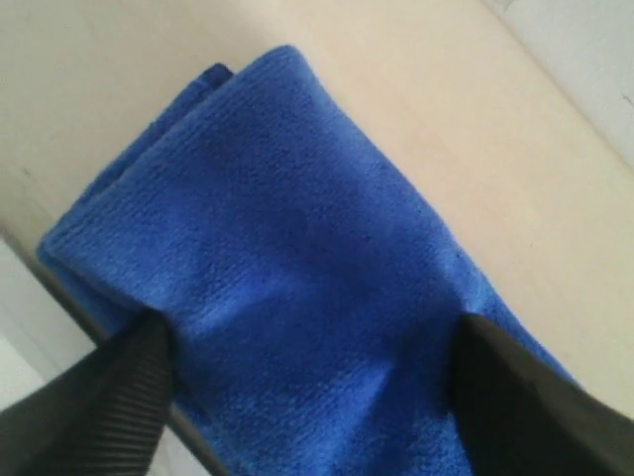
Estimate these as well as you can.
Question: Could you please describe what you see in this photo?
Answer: A folded blue cloth lies diagonally on a pale beige surface and fills much of the view. Two blurry dark shapes, likely the gripper's fingers, show at the lower left and lower right. Whitish areas are visible at the top right and bottom left corners.

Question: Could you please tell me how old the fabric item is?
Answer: I'm sorry, but its age can't be told from the photo.

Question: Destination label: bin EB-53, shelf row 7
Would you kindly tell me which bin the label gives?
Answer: Bin EB-53

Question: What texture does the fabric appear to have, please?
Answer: Soft and slightly fuzzy

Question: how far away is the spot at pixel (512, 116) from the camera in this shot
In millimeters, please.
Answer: 154 mm.

